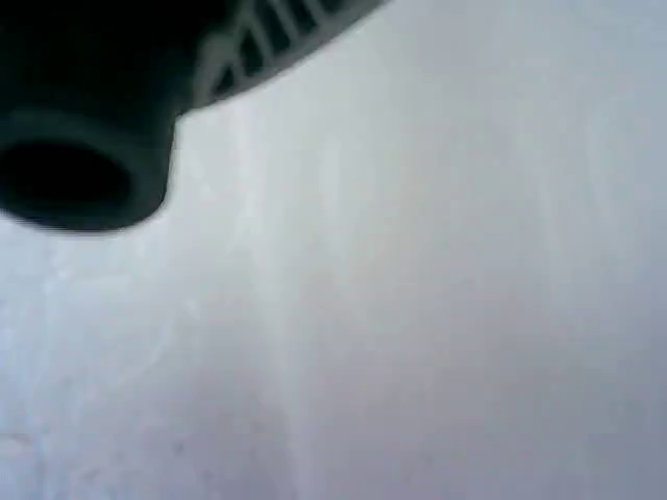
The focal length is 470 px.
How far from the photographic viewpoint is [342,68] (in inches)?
8.23

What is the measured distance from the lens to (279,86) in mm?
213

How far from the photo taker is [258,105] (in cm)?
21.6

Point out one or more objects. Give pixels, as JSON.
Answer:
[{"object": "black sleeve", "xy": [78, 177]}]
